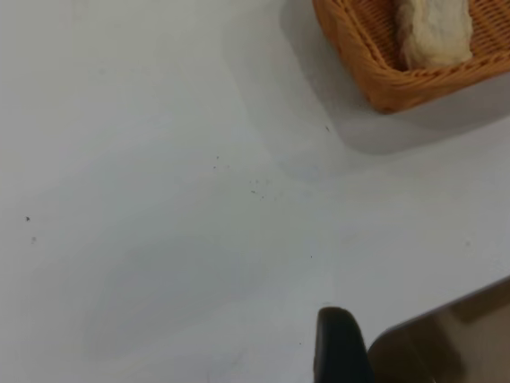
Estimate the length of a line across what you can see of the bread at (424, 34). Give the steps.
Real size ≈ 6.2 cm
Edges: (397, 34), (471, 34)
Size in the image = 471 - 397 = 74 px
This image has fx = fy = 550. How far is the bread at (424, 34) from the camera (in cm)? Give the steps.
Distance = focal length × real size / size in the image = 550 × 6.2 / 74 = 46.1 cm
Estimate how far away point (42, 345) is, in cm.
42.4
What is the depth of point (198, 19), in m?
0.554
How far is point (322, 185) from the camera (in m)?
0.473
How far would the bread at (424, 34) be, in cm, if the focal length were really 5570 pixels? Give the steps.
Distance = focal length × real size / size in the image = 5570 × 6.2 / 74 = 466.7 cm
